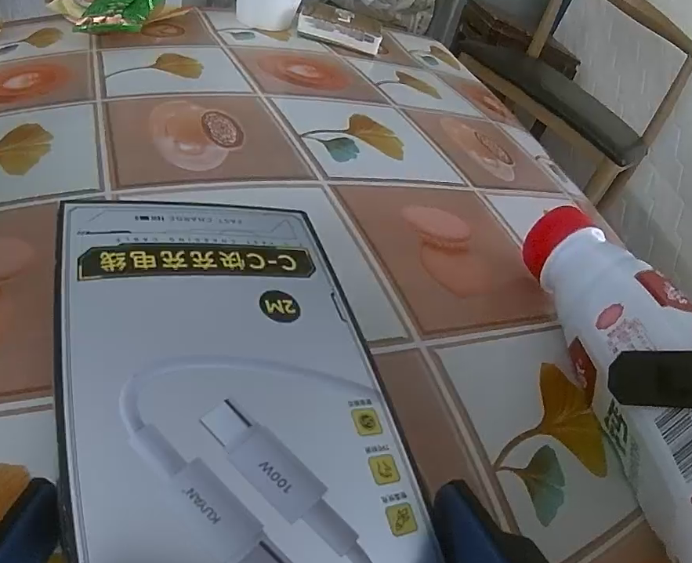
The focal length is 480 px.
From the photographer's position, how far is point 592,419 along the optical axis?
0.178 metres

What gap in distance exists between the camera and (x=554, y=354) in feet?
0.643

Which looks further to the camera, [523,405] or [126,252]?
[523,405]

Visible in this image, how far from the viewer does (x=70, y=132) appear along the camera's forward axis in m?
0.208

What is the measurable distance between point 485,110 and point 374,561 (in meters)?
0.389

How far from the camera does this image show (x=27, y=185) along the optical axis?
17.2cm

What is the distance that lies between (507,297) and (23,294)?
7.70 inches

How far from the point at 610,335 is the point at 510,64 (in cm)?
88.4

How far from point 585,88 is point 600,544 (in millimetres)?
1655

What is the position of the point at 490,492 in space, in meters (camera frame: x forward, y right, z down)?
(0.139, 0.049, 0.064)

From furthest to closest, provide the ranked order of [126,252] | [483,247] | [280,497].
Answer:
[483,247] → [126,252] → [280,497]

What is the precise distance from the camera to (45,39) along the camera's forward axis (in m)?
0.296

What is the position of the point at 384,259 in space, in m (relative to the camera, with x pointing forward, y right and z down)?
(0.200, 0.016, -0.009)

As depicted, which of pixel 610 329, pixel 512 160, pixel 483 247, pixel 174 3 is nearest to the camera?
pixel 610 329

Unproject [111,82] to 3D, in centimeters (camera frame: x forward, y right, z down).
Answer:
(25.5, -13.6, -12.9)

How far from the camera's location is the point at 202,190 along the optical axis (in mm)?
199

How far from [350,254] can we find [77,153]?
13.5cm

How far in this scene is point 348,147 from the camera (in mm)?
262

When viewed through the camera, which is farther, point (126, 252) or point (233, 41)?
point (233, 41)

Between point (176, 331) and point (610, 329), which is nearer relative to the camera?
point (176, 331)

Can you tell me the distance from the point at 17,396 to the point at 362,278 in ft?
0.425

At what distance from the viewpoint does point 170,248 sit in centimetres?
12.2

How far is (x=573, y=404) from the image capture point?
0.180 meters
